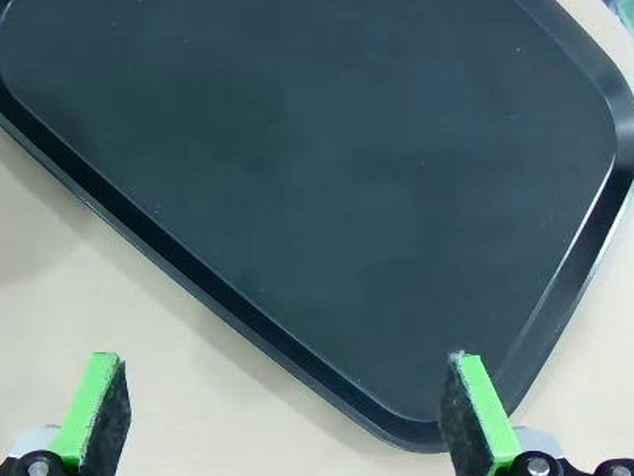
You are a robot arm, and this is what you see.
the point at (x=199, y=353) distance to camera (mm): 256
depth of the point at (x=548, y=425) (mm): 302
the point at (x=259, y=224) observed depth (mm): 264
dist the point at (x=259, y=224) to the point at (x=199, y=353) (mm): 66
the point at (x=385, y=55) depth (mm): 288
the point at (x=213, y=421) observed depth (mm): 255
